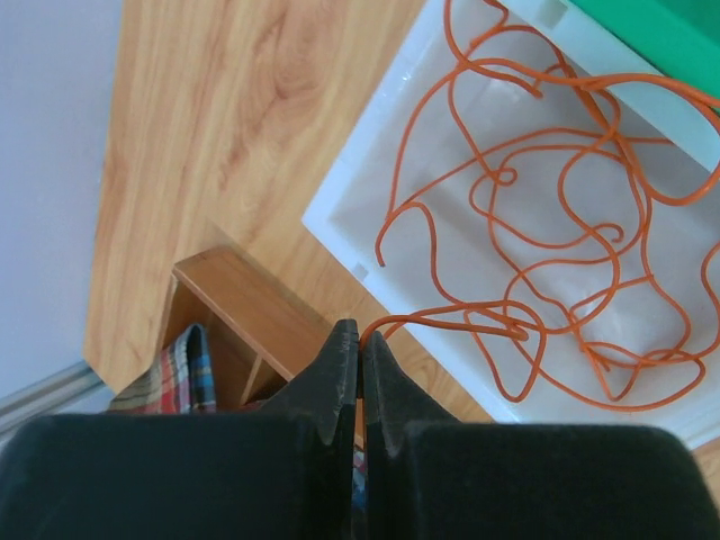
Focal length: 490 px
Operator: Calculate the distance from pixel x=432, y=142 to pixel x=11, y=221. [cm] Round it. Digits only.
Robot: 35
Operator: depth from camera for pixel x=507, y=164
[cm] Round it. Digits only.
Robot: 23
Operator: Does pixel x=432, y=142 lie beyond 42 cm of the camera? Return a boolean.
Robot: false
